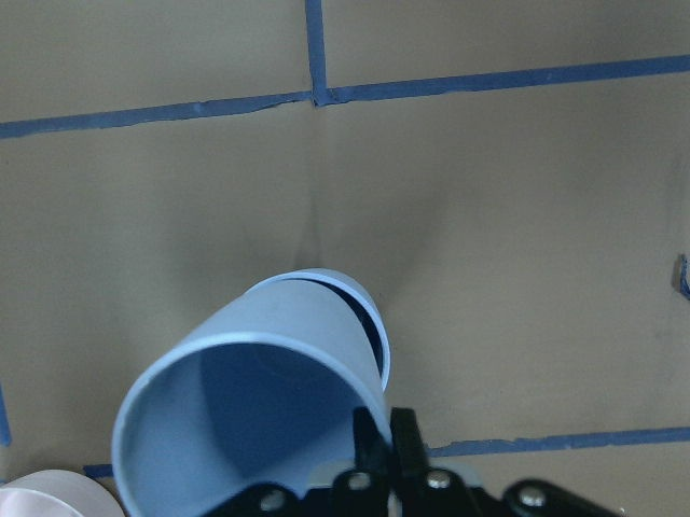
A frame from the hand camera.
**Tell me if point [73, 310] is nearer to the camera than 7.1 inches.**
no

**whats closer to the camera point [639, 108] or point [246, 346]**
point [246, 346]

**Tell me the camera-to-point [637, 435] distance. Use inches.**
12.9 inches

